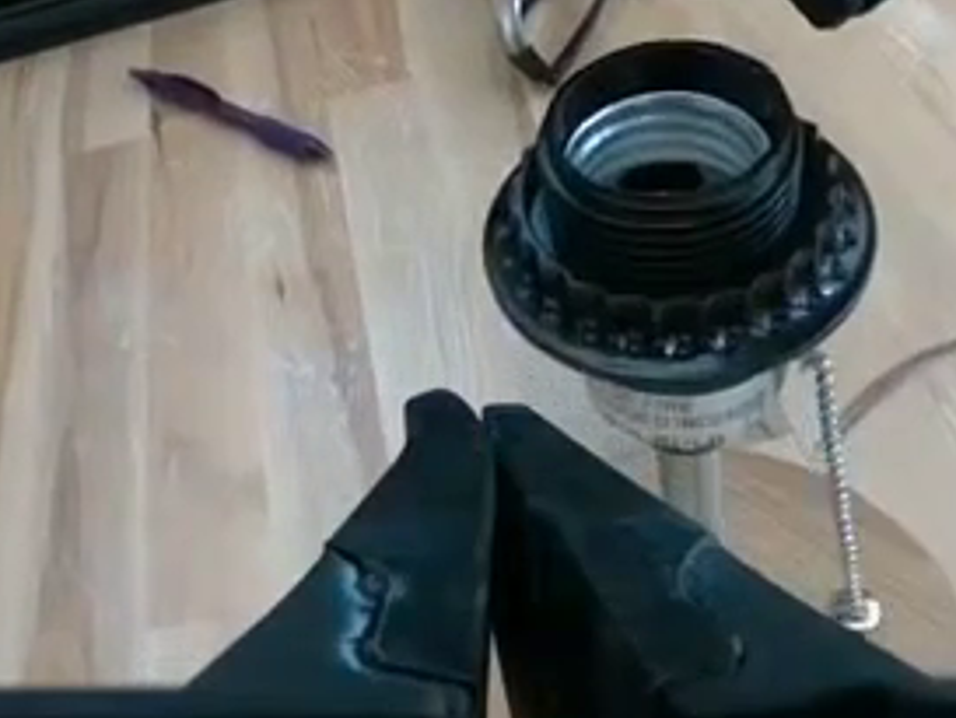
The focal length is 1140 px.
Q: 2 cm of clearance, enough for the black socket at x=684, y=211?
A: No.
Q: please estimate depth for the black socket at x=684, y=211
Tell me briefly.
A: Roughly 15.5 cm from the viewpoint.
